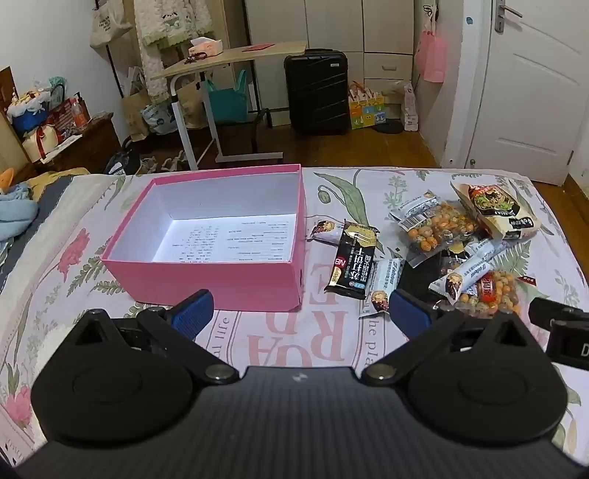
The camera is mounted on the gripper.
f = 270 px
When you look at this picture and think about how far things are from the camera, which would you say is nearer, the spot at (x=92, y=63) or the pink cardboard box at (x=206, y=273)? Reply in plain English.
The closer one is the pink cardboard box at (x=206, y=273).
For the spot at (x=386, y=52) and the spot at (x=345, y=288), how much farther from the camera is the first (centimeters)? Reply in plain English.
About 106.8 centimetres further away.
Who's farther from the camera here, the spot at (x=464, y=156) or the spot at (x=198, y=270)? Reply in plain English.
The spot at (x=464, y=156) is farther.
